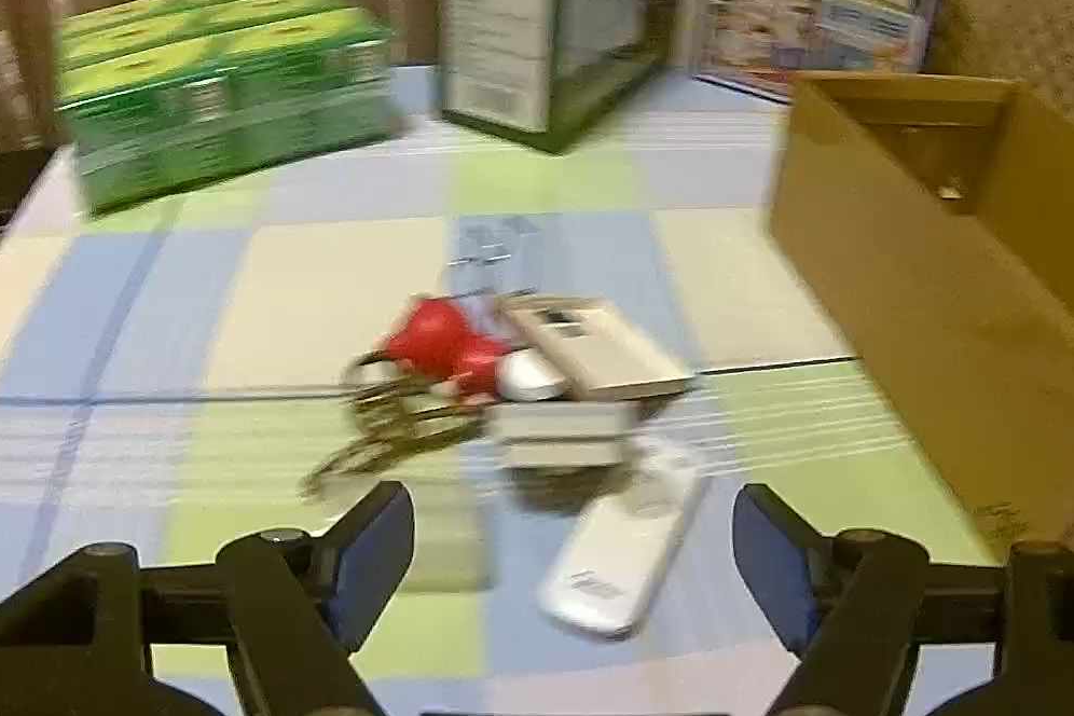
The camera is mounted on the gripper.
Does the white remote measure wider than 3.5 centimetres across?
Yes
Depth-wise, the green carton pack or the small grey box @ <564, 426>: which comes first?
The small grey box
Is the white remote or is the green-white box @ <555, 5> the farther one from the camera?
The green-white box
